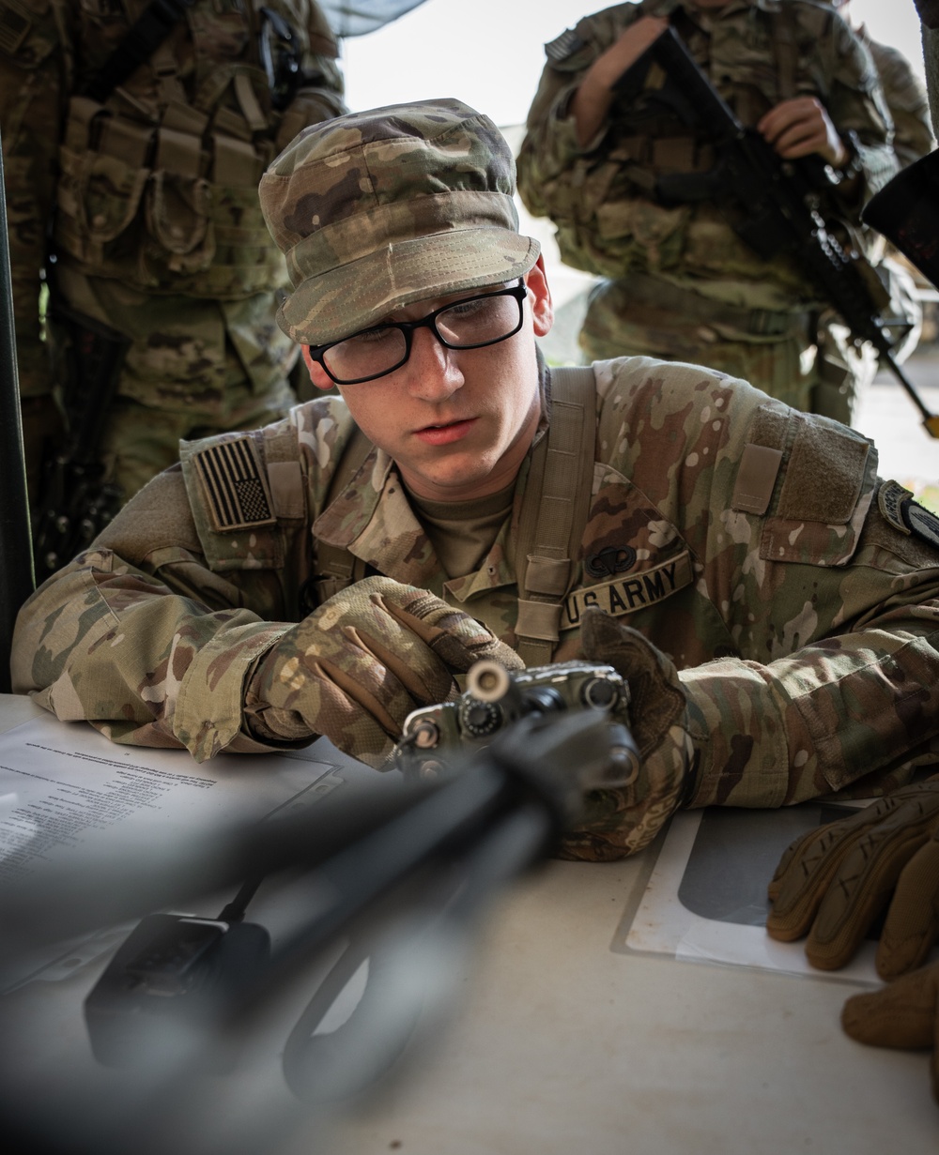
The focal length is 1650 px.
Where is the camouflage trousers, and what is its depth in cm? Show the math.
Position in the image: (720, 350)
Edge pixels: (586, 313), (854, 387)
Span in the image = √((854 − 586)² + (387 − 313)²) = 278 px
Physical span ≈ 36.8 cm
Distance = focal length × physical span / span in the image = 1650 × 36.8 / 278 = 218.4 cm
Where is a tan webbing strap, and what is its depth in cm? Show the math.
Position in the image: (555, 513)
Edge pixels: (530, 663), (578, 370)
Span in the image = √((578 − 530)² + (663 − 370)²) = 297 px
Physical span ≈ 21.4 cm
Distance = focal length × physical span / span in the image = 1650 × 21.4 / 297 = 118.9 cm
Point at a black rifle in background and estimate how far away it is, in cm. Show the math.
Position in the image: (81, 449)
Edge pixels: (60, 568), (95, 323)
Span in the image = √((95 − 60)² + (568 − 323)²) = 247 px
Physical span ≈ 30.5 cm
Distance = focal length × physical span / span in the image = 1650 × 30.5 / 247 = 203.7 cm
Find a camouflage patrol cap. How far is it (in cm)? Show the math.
Position in the image: (391, 215)
Edge pixels: (287, 259), (514, 161)
Span in the image = √((514 − 287)² + (259 − 161)²) = 247 px
Physical span ≈ 16.3 cm
Distance = focal length × physical span / span in the image = 1650 × 16.3 / 247 = 108.9 cm
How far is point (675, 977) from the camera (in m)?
0.830
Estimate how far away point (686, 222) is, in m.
2.091
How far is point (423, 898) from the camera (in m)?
0.799
